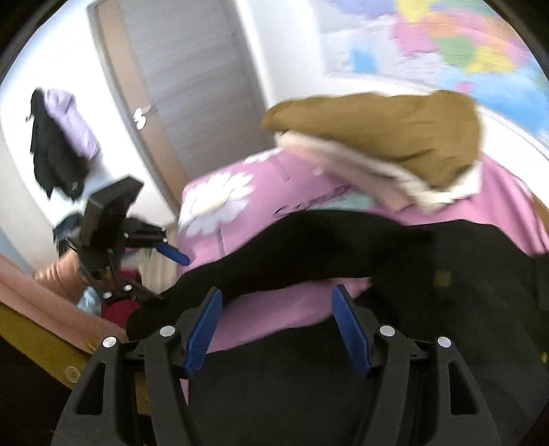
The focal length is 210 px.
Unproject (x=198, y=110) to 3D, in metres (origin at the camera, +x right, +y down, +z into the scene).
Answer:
(-0.492, -0.797, 1.127)

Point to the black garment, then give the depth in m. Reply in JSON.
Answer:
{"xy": [309, 247], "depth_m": 0.221}

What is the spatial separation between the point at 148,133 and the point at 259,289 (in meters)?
1.42

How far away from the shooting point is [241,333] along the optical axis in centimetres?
20.9

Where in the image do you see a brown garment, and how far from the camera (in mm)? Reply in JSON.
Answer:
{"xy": [388, 137], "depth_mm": 221}

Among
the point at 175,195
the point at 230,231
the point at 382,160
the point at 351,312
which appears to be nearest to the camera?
the point at 351,312

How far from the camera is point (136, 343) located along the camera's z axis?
6.8cm

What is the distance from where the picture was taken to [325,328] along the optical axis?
188mm

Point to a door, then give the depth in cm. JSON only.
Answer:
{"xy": [192, 89], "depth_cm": 102.1}

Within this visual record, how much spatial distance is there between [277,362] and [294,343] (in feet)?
0.09

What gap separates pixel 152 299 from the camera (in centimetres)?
22.5

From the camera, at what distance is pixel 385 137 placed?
0.22 metres

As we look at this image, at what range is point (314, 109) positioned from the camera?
0.33 metres

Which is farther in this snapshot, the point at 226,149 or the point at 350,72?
the point at 226,149

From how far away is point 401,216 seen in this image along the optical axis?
25.8cm

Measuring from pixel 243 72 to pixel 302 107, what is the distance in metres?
1.05

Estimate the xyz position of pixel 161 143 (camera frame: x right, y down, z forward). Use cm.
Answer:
(-77.1, -62.1, 118.8)

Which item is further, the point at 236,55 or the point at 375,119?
the point at 236,55

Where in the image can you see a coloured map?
(446,45)

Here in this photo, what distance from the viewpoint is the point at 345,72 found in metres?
0.48

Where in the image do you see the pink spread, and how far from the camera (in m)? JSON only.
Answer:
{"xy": [275, 309], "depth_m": 0.219}

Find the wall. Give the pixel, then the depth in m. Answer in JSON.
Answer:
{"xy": [117, 145], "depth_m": 1.051}

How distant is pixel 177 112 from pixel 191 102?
0.11 metres
